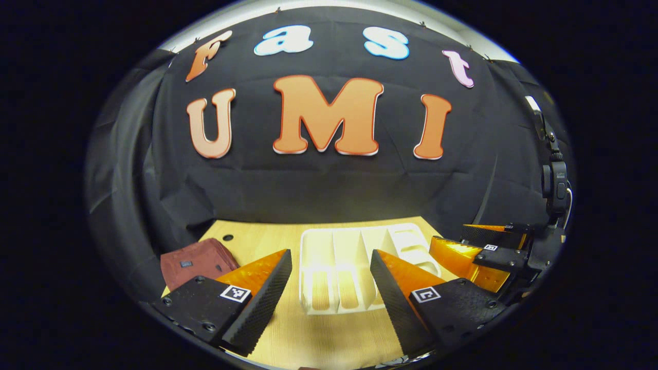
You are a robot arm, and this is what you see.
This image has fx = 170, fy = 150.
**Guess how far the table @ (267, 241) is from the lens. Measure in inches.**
Around 23.0 in

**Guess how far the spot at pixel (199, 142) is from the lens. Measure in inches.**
Around 19.3 in

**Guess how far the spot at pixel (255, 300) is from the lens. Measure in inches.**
Around 2.5 in

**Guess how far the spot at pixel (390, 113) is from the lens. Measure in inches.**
Around 19.7 in

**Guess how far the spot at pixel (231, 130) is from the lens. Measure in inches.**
Around 19.1 in

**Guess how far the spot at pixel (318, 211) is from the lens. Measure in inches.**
Around 27.2 in

